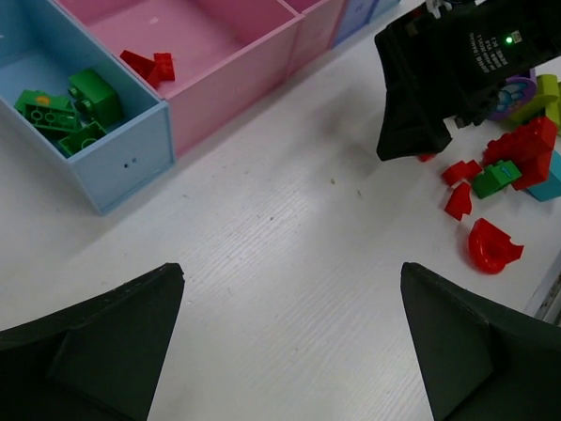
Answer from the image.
(1) Relative to the small red lego located at <458, 207>, how far left/right, up/down and forward/back is the light blue bin located at <44, 47>, using the camera's directions? Give it in inches.
Solution: left by 14.7 in; up by 5.4 in; back by 1.2 in
(2) In camera terms, the target is the light blue bin located at <44, 47>: what left/right, up/down and forward/back move should the wide pink bin located at <218, 33> make to get there? Give it in inches.
Solution: left by 5.5 in; down by 1.7 in; back by 2.3 in
